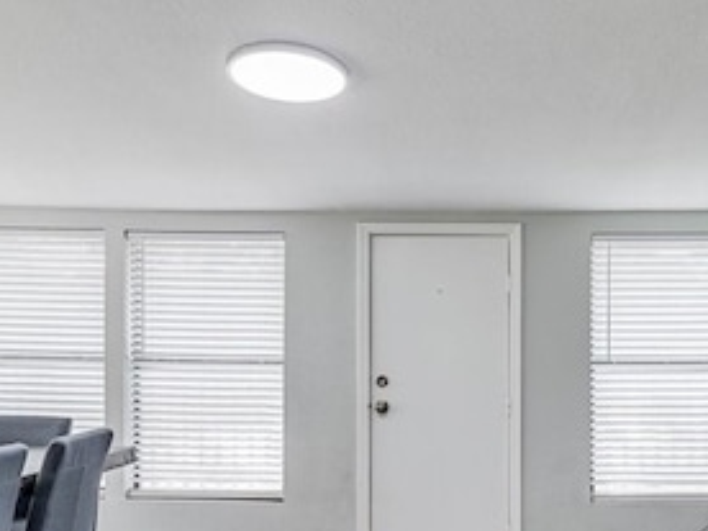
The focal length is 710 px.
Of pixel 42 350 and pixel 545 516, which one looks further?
pixel 42 350

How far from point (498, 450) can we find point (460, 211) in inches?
57.0

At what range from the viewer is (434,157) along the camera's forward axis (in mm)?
3302

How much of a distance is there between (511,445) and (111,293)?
102 inches

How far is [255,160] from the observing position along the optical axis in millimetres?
3504

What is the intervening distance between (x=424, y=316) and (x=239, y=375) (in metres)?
1.20

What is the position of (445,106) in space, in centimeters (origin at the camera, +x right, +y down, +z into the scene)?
(35, -57, 269)

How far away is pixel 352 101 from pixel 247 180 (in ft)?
4.22

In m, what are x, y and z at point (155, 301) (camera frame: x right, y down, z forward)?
(-1.18, 0.26, 4.60)

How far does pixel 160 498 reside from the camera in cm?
440

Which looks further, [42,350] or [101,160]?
[42,350]

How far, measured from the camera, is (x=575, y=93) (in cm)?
248

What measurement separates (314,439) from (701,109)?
2824mm

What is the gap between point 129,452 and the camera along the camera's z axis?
11.4 ft

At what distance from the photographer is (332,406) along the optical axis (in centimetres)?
428

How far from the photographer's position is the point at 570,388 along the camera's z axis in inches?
158

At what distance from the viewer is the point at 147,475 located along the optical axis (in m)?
4.46

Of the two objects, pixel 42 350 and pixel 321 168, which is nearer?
pixel 321 168

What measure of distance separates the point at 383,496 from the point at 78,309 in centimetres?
219

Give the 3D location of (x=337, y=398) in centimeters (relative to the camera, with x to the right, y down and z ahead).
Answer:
(-8, 82, 428)

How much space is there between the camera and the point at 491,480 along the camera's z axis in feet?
13.2
